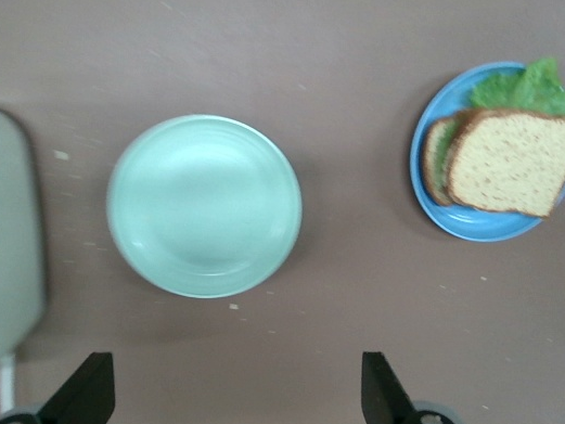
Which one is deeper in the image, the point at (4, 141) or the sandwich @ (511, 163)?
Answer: sandwich @ (511, 163)
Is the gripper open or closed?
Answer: It is open.
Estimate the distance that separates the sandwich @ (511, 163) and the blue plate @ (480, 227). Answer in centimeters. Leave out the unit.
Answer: 9.3
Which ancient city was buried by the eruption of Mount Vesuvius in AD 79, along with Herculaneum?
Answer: The city of Pompeii was buried by that eruption.
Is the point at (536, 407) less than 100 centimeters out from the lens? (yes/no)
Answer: Yes
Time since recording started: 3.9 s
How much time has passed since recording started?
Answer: 3.9 seconds have passed since recording started.
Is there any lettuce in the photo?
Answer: Yes, there is some green lettuce at the right side.
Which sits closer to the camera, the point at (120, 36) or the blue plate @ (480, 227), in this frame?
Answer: point at (120, 36)
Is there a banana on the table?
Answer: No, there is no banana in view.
